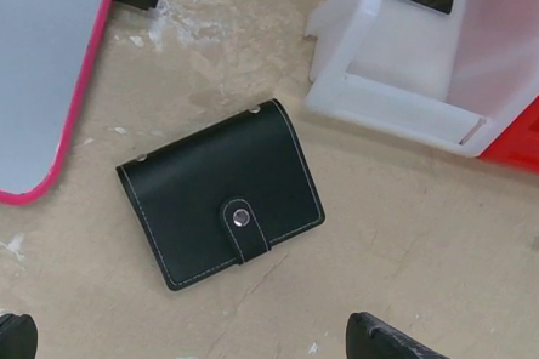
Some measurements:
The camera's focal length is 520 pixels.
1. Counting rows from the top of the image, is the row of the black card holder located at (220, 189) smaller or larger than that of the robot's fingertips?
smaller
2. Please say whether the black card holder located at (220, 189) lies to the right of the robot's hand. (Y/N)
Y
